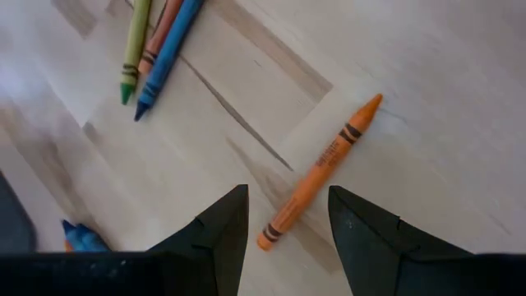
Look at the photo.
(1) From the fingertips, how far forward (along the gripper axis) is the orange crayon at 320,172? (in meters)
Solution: 0.018 meters.
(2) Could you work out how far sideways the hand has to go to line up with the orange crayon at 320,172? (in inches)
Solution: 0.6 inches right.
